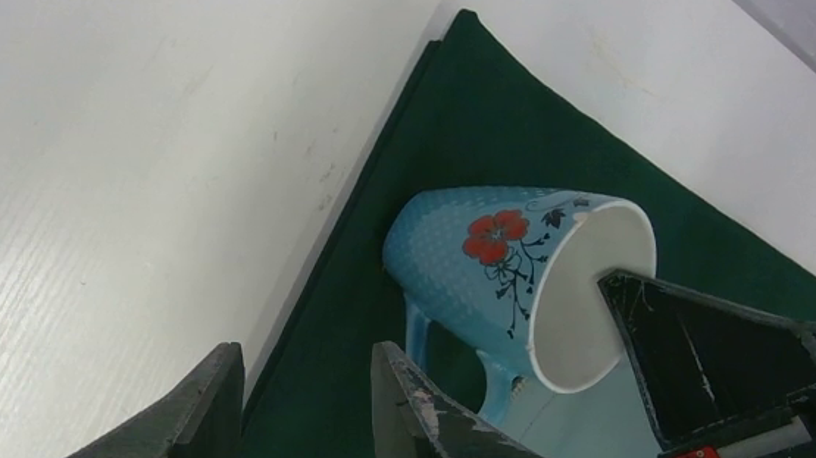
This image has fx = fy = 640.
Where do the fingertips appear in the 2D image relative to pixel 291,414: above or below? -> The fingertips appear above pixel 291,414 in the 2D image.
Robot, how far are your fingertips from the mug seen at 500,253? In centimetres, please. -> I'd put it at 13.8 cm.
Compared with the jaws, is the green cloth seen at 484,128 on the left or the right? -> Right, no doubt.
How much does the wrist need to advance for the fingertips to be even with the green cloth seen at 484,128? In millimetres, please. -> About 207 mm, forward only.
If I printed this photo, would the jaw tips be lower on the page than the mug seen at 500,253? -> Yes.
